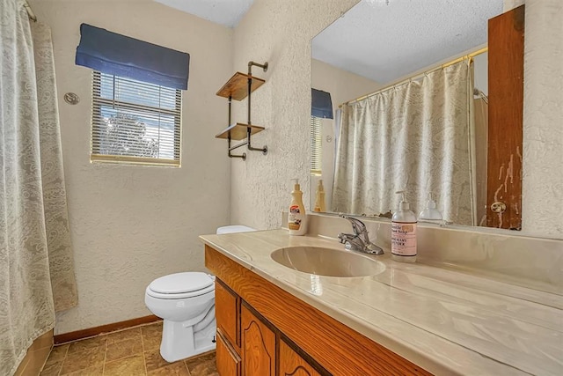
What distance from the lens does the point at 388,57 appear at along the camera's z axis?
3.29ft

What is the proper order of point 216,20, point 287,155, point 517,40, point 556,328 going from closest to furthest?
point 556,328 → point 517,40 → point 287,155 → point 216,20

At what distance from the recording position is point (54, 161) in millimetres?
1568

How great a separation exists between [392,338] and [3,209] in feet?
5.02

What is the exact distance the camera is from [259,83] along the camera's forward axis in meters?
1.76

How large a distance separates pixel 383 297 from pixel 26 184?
5.99 ft

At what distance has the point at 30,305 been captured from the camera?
1343 mm

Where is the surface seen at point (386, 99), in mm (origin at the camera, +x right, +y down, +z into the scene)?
(421, -352, 1002)

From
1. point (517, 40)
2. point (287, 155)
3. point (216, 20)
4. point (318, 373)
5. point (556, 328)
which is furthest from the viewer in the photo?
point (216, 20)

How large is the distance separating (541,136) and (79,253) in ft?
7.77

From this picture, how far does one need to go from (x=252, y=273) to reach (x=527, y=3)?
1061 millimetres

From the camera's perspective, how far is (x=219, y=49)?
7.24ft

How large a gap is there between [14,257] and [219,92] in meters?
1.50

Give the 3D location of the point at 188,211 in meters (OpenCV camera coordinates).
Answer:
(-0.77, 0.20, 2.08)

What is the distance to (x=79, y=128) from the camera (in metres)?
1.71

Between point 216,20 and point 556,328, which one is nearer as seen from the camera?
point 556,328

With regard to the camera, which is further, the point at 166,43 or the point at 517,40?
the point at 166,43

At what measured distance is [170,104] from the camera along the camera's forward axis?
2.02 meters

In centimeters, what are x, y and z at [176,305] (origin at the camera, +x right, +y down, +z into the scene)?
(-59, 66, 141)

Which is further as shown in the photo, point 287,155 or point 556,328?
point 287,155

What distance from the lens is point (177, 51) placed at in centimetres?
200

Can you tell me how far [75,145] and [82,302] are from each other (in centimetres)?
107

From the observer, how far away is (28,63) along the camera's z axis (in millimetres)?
1357
